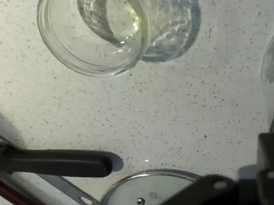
Is distance camera to the spot at pixel x=139, y=188 smaller than 22 centimeters? Write 1 for yes and 0 for no.
0

For this image, is the spot at pixel x=116, y=191 less than 70 centimeters away from the camera? Write 1 for yes and 0 for no.
1

Depth reading at the spot at pixel x=60, y=163? I need it in cm. Just the number.
44.6

Depth estimate for the spot at pixel x=94, y=44, please. I need it in cm. Just the number.
37.7

